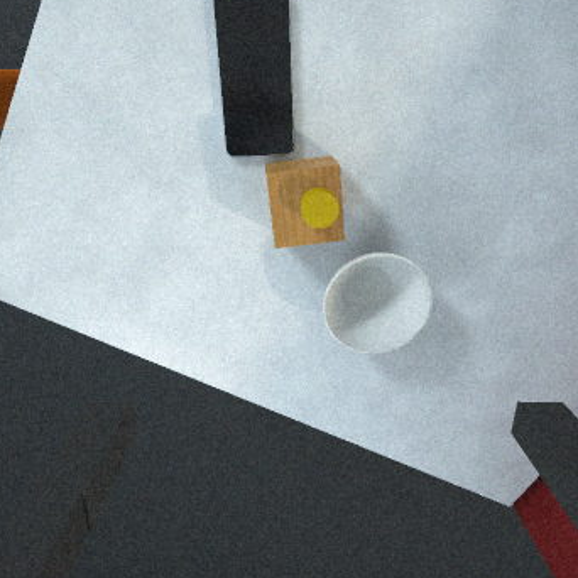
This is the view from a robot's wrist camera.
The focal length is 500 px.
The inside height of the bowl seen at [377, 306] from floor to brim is 4.8 cm.
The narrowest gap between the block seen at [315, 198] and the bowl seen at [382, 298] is 2.4 cm.
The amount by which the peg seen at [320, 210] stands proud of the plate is 1.7 cm.
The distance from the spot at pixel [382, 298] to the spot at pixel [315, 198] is 17.0 cm.
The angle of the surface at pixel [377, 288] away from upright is 90°.
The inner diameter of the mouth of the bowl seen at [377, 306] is 10.9 cm.
